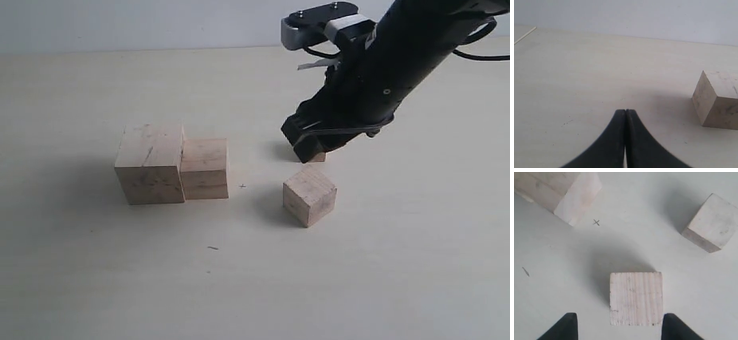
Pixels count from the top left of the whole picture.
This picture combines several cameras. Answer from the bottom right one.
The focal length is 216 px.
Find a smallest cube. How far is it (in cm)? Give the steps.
Location: (712, 222)
Opposite edges: (699, 246), (729, 202)
Size in pixels = √((729 − 699)² + (246 − 202)²) = 53 px
Physical size ≈ 5.1 cm
Depth = focal length × physical size / size in pixels = 216 × 5.1 / 53 = 20.8 cm
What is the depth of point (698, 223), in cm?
20.5
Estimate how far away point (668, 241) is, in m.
0.248
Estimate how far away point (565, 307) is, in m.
0.264
